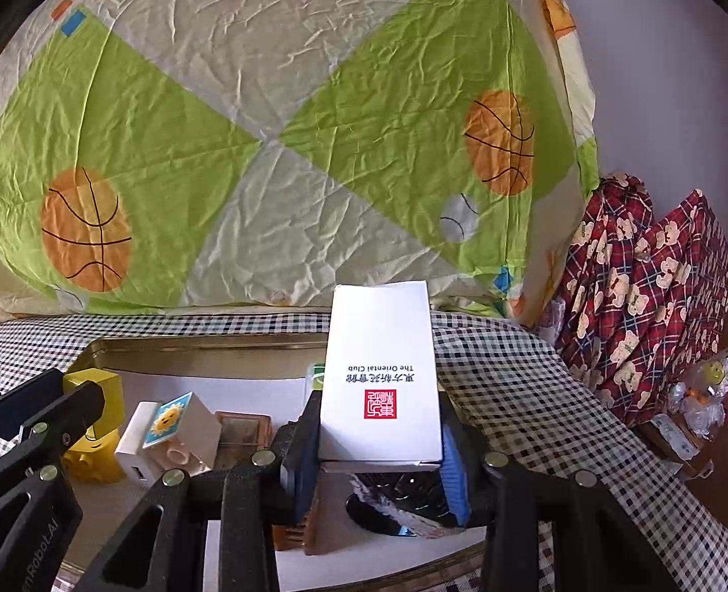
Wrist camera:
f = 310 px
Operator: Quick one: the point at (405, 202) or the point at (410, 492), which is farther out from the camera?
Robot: The point at (405, 202).
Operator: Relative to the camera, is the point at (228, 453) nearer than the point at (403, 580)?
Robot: Nope.
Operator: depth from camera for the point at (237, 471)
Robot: 0.068 m.
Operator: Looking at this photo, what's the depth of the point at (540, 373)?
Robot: 0.320 m.
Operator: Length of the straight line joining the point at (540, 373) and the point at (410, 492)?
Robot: 0.275 m.
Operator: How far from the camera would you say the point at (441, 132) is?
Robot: 0.347 m.
